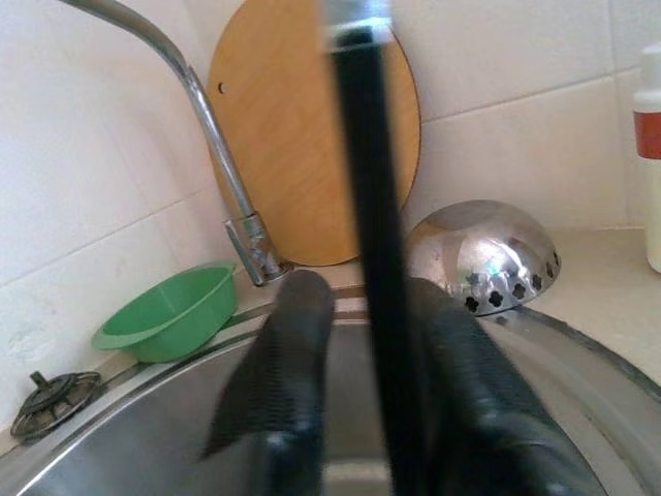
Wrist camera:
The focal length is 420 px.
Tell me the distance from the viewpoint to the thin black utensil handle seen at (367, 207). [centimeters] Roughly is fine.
The thin black utensil handle seen at (367, 207) sits about 6 centimeters away.
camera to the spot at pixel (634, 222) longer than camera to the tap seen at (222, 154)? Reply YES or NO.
NO.
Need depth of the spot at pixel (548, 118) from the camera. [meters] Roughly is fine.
0.32 meters, roughly.
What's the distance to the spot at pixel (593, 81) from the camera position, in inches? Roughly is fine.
Looks like 12 inches.
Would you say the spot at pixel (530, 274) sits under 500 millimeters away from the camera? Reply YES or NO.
YES.
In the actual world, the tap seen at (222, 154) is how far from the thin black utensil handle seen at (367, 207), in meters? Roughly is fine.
0.40 meters
